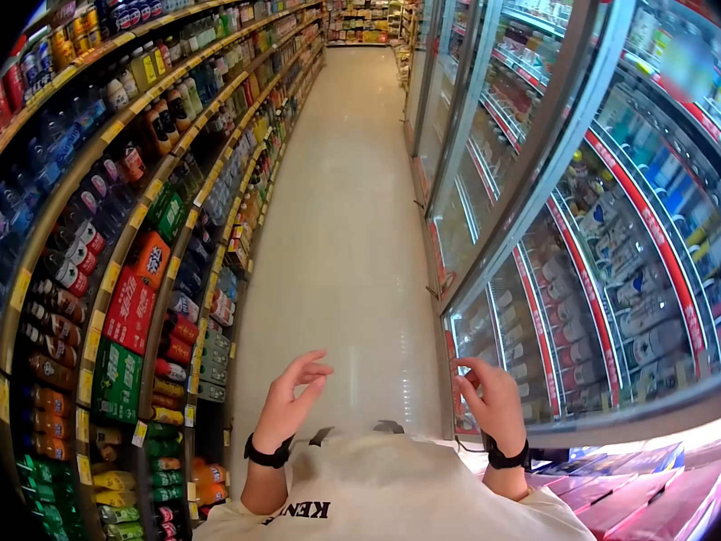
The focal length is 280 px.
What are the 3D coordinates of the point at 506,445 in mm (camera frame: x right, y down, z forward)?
(180, 223, 262)

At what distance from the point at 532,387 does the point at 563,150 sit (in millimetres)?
719

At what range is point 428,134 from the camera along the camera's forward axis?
1.876 metres

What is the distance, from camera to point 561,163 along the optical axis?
1.767 ft

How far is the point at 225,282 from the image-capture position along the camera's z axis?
4.496ft

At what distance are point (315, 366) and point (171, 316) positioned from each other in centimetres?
83.5

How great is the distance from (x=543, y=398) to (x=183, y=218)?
4.606ft

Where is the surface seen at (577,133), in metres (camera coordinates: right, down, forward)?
(0.527, -0.336, 0.458)

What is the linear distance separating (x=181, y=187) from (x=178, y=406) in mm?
876

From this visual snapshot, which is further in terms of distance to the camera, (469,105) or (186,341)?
(469,105)

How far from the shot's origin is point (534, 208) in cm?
71.2

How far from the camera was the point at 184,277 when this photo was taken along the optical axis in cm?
101.6

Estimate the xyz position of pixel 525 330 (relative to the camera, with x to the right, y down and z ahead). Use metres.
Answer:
(0.586, 0.217, 0.844)

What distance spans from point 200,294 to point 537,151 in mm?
1369

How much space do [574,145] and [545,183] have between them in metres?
0.145

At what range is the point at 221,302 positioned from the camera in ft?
4.336

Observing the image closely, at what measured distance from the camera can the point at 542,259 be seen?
0.751 metres

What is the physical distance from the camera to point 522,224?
77.9 cm

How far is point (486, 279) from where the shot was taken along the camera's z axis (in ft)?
3.579
